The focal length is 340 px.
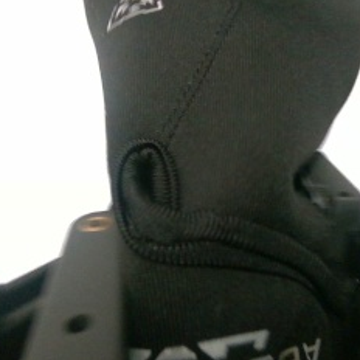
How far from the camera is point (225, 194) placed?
0.07 m

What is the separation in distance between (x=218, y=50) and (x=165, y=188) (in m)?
0.03

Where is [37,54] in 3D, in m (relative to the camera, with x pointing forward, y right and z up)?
(0.134, -0.054, 0.048)

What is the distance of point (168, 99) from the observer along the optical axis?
7.5cm

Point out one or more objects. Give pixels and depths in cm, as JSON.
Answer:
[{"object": "bunched black glove", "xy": [227, 111], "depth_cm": 7.5}]

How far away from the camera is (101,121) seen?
12.5cm

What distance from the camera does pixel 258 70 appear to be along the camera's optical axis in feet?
0.25

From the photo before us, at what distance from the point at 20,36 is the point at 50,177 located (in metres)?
0.06

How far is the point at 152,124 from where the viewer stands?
0.243 ft

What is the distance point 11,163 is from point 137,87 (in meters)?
0.07

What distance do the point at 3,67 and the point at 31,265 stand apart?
76 mm

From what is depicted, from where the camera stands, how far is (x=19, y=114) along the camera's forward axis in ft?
0.42

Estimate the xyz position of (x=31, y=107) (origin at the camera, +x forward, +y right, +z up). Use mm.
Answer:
(127, -54, 26)

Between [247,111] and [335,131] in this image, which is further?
[335,131]

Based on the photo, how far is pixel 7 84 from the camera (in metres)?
0.13

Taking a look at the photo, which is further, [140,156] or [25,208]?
[25,208]

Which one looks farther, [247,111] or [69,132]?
[69,132]

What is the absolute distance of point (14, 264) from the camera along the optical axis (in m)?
0.11
